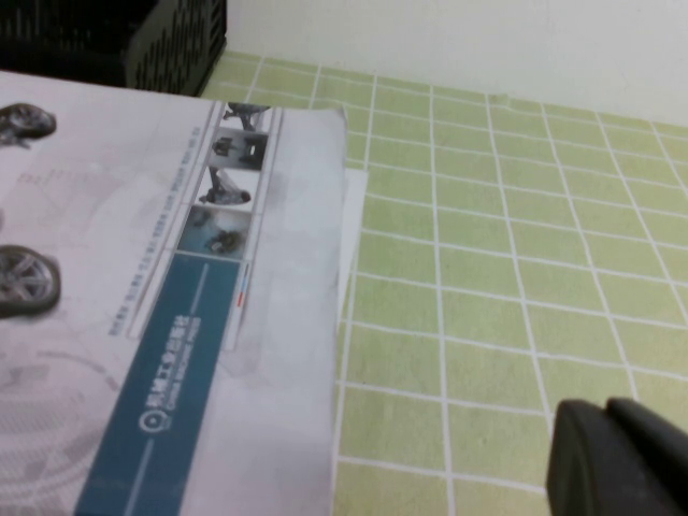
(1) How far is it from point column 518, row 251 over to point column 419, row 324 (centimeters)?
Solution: About 8.3 cm, straight-line.
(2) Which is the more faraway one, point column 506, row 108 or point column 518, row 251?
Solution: Probably point column 506, row 108.
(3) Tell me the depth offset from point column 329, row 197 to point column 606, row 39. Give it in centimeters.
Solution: by 22.9 cm
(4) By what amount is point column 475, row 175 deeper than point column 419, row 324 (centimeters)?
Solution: That's about 9.6 cm.
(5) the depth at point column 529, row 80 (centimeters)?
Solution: Around 46.0 cm.
